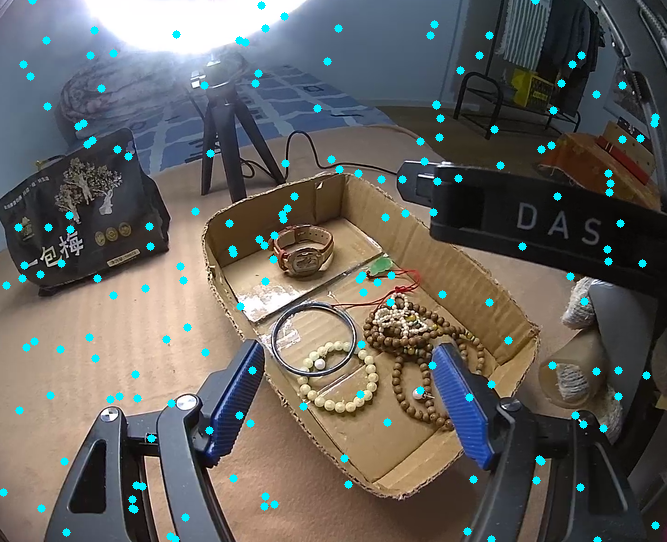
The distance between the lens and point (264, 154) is 343mm.
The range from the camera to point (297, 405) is 164mm.
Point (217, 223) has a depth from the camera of 248mm.
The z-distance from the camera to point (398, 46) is 1369mm.
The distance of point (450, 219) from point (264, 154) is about 335mm.
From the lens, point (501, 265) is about 307mm away.
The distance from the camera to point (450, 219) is 62mm.
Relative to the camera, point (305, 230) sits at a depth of 300mm.
